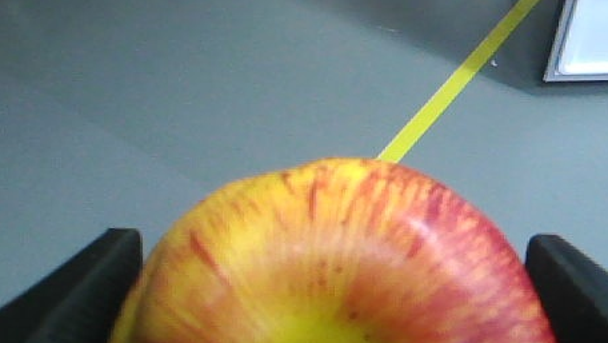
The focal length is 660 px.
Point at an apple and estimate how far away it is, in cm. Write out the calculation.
Position in the image: (336, 314)
Opposite edges: (124, 306), (542, 306)
Size in the image = 542 - 124 = 418 px
Real size ~ 6.0 cm
Distance from the camera = focal length * real size / size in the image = 660 * 6.0 / 418 = 9.5 cm
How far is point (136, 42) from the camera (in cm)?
209.2
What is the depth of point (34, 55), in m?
2.055
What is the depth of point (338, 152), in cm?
171.9
